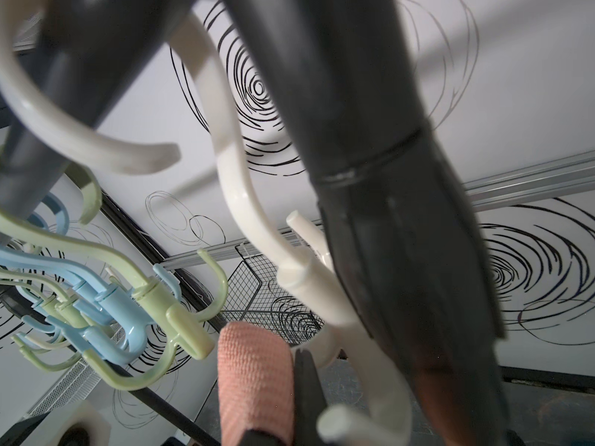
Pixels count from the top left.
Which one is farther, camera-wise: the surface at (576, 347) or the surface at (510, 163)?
the surface at (576, 347)
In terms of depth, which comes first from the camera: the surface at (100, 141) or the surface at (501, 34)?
the surface at (100, 141)
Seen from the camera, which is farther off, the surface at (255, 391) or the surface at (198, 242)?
the surface at (198, 242)
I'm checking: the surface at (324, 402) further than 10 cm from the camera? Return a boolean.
false
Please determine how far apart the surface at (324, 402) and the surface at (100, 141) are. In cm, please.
8.3 cm
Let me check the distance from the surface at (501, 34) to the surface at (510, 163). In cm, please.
14.5 cm
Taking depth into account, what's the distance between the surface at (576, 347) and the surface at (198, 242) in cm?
86.6 cm
